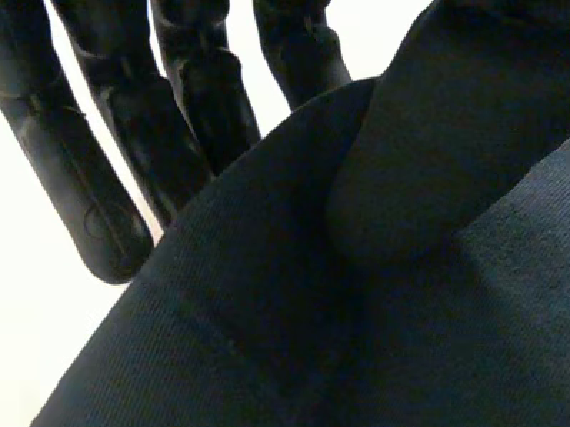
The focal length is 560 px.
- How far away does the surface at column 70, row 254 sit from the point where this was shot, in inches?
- 26.3 in
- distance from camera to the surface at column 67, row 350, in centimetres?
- 64.3 cm
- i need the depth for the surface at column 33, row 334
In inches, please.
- 24.9 in
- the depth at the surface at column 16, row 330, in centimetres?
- 62.6 cm
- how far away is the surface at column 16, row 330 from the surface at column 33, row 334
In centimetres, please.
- 1.9 cm
